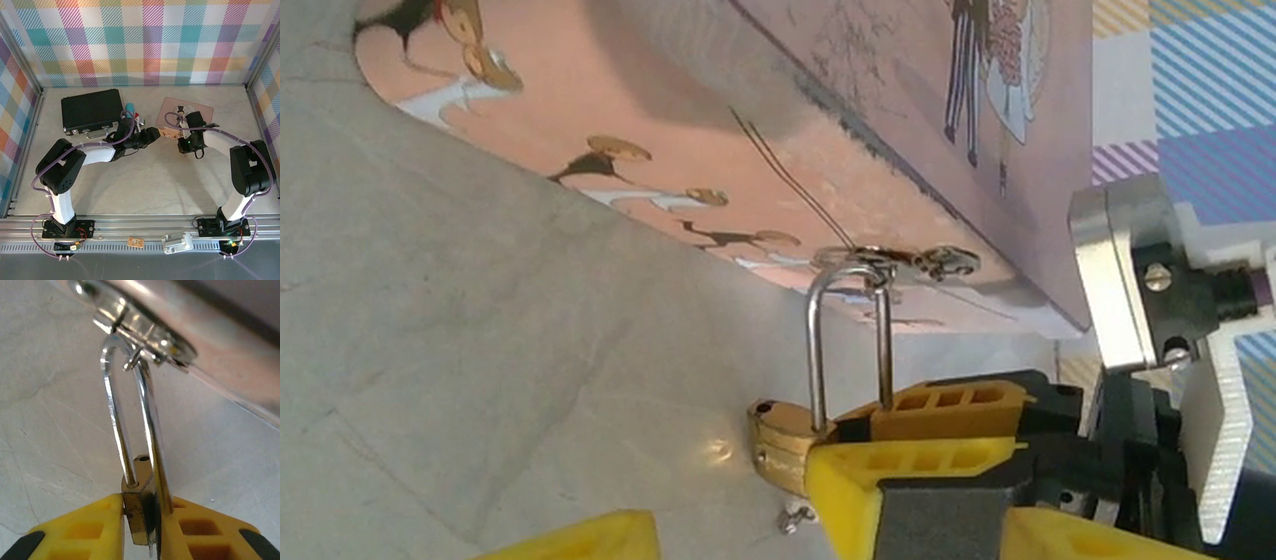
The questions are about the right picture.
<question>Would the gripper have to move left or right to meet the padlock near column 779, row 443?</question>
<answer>For the padlock near column 779, row 443, it's left.</answer>
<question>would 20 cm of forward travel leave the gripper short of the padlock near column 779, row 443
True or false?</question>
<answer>false</answer>
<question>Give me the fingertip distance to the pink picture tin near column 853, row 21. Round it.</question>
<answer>The fingertips are 9 cm from the pink picture tin near column 853, row 21.</answer>
